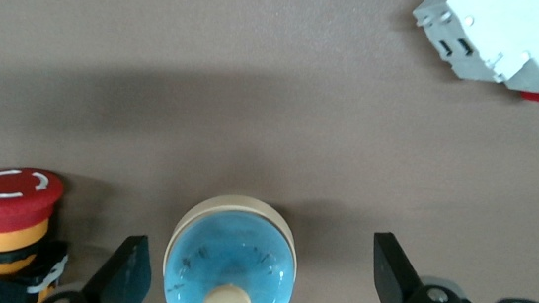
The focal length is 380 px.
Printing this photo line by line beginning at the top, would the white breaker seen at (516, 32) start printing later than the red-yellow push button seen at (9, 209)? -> no
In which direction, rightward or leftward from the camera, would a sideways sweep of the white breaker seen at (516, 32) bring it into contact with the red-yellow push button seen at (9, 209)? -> leftward
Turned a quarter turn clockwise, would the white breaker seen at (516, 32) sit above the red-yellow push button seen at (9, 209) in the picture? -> no
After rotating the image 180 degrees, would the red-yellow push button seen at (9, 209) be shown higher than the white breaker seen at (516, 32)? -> yes
